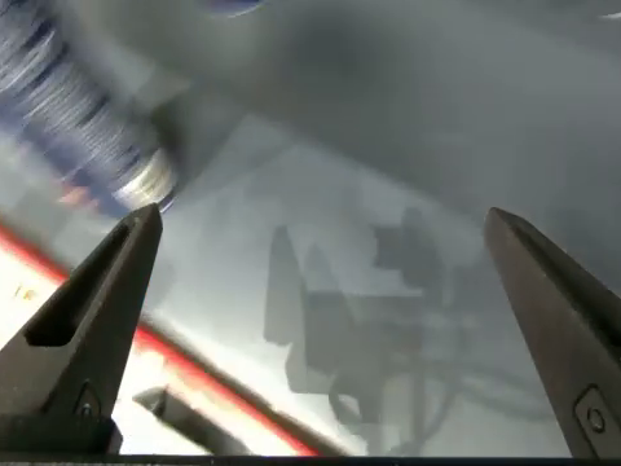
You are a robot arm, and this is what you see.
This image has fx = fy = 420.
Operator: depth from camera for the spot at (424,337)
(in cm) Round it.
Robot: approx. 24 cm
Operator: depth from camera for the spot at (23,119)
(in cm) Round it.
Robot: approx. 16 cm
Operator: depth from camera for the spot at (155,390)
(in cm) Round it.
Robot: approx. 24 cm
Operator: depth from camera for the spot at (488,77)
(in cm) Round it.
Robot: approx. 29 cm
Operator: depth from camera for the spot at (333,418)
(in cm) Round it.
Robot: approx. 22 cm
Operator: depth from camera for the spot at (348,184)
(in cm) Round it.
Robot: approx. 27 cm
